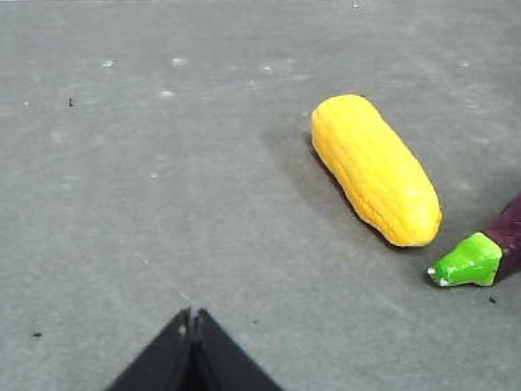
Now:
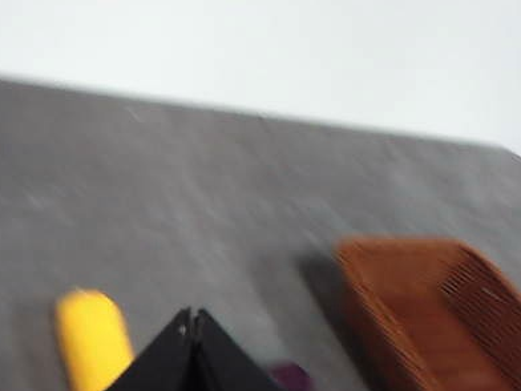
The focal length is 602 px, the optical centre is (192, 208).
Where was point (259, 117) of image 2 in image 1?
out of view
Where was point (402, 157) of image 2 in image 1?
out of view
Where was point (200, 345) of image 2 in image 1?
on the gripper
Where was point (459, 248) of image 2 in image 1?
out of view
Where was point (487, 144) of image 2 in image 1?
out of view
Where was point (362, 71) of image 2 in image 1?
out of view
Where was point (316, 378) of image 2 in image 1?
out of view
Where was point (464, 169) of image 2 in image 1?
out of view
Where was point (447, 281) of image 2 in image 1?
out of view
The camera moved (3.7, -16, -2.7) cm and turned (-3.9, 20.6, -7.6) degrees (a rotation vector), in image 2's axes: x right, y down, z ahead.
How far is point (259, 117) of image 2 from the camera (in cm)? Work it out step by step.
Match in image 1: out of view, so can't triangulate
Depth by eye ≈ 86.2 cm
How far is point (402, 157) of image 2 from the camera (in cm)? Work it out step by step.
Match in image 1: out of view, so can't triangulate
Depth by eye ≈ 92.2 cm
